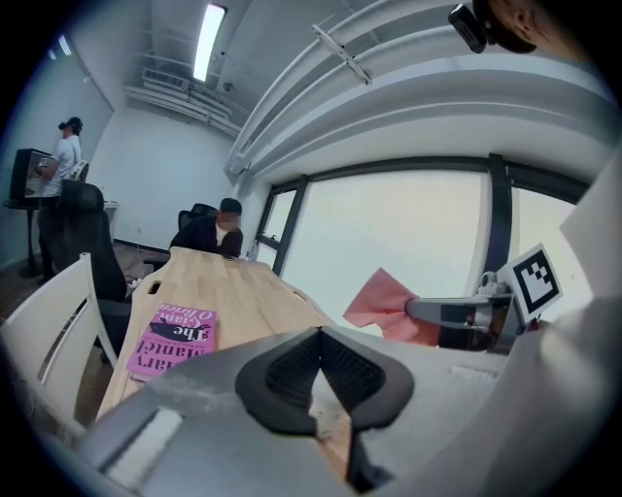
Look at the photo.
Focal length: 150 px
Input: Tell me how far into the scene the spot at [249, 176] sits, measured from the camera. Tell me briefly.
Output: It's about 2.46 metres away.
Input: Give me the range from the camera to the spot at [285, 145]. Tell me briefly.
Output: Depth: 1.39 metres.
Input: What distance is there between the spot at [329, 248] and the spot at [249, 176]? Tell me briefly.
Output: It comes to 2.32 metres.
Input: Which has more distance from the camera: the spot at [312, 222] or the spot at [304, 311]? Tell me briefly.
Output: The spot at [312, 222], by depth.
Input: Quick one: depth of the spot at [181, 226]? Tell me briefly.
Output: Roughly 1.14 metres.
